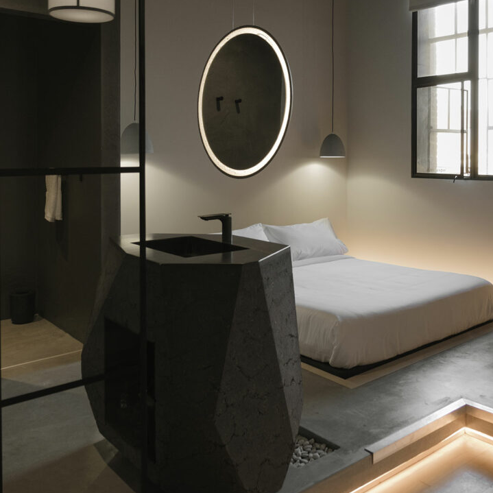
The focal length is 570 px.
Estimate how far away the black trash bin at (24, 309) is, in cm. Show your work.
Opposite edges: (22, 290), (22, 324)
True size: about 8.7 cm
Size in the image = 324 - 290 = 34 px
Depth = focal length * true size / size in the image = 570 * 8.7 / 34 = 145.9 cm
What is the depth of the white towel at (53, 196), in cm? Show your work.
Opposite edges: (53, 175), (53, 222)
True size: about 12.9 cm
Size in the image = 222 - 175 = 47 px
Depth = focal length * true size / size in the image = 570 * 12.9 / 47 = 156.4 cm
